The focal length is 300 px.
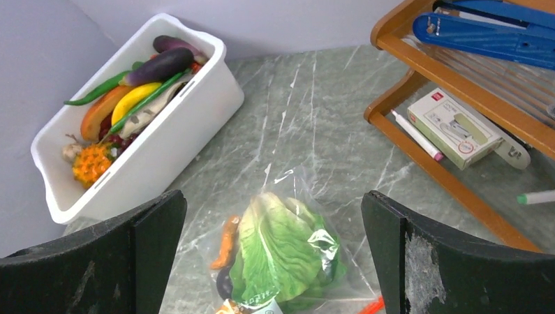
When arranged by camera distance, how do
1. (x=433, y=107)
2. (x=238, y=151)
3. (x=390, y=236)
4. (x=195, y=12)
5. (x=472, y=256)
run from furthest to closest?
(x=195, y=12), (x=238, y=151), (x=433, y=107), (x=390, y=236), (x=472, y=256)

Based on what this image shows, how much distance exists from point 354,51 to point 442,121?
10.38 inches

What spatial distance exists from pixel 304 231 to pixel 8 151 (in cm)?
66.6

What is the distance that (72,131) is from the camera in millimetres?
714

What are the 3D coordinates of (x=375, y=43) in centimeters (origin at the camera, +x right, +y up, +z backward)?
(12.4, 14.4, -38.3)

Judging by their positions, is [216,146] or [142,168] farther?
[216,146]

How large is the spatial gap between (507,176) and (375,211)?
364 mm

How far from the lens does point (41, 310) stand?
63 mm

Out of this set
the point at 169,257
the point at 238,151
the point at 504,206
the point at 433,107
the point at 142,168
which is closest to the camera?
the point at 169,257

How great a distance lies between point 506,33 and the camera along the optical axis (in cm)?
29.2

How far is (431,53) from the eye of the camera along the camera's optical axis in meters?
0.352

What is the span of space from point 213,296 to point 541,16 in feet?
1.790

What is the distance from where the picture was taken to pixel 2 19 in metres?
0.637

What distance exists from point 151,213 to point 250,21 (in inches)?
24.06

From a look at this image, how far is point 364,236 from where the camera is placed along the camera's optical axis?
0.432 m

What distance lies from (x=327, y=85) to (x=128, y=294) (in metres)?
0.548

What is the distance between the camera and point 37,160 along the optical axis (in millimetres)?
630

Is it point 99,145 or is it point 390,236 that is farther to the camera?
point 99,145

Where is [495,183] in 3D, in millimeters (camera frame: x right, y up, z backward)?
(283, -35, -383)

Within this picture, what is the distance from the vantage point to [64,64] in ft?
2.423

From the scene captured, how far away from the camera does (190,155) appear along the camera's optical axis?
63.1cm

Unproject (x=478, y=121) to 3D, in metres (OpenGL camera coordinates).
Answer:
(0.262, 0.046, -0.386)
